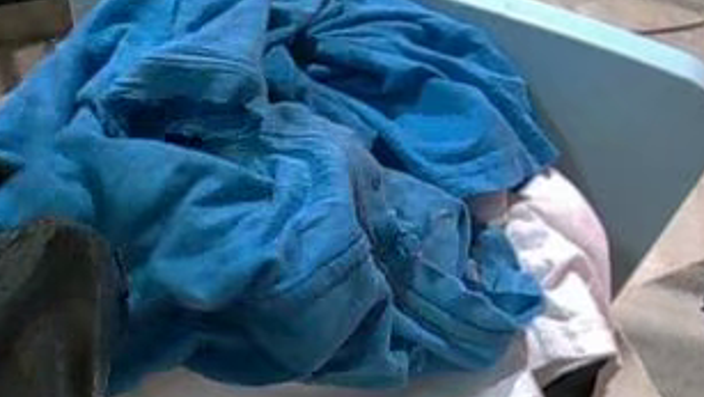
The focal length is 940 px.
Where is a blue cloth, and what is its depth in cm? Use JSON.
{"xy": [274, 129], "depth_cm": 33.9}
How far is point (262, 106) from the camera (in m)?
0.343
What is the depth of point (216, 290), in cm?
29.8
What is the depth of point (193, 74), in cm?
33.3
